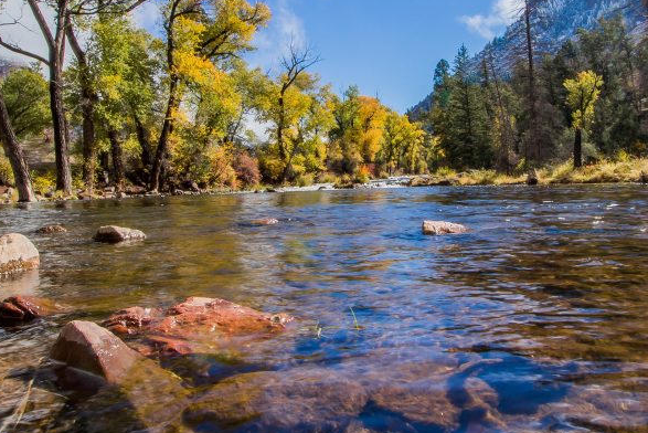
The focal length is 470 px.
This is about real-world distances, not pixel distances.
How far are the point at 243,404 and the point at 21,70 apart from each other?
50.0 m

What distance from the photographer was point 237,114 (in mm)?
32671

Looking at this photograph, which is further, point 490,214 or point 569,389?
point 490,214

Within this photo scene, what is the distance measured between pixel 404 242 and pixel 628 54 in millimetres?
63925

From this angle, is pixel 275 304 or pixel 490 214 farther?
pixel 490 214

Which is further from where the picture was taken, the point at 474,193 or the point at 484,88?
the point at 484,88

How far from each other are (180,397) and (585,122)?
49261mm

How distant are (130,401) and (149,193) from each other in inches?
973

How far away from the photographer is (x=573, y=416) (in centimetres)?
156

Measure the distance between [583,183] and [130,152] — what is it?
82.2ft

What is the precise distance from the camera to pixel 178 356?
2515 millimetres

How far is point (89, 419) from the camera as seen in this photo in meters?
1.97

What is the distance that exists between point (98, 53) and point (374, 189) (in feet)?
48.4

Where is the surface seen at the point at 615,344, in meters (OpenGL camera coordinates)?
(1.36, -0.59, -2.08)

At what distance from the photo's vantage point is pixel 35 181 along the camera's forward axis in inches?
847

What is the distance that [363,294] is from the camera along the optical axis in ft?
11.2

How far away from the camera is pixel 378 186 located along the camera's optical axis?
3215 cm

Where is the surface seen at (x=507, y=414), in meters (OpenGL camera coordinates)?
(0.64, -0.67, -1.62)

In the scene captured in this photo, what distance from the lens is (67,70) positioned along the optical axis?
70.9ft

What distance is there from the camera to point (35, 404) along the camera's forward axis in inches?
83.8

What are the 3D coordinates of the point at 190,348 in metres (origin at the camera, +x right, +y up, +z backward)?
(-0.64, -0.64, -2.59)

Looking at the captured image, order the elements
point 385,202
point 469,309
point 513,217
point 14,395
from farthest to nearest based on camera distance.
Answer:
point 385,202, point 513,217, point 469,309, point 14,395

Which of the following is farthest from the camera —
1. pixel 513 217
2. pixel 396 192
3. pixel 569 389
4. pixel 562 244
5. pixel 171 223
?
pixel 396 192
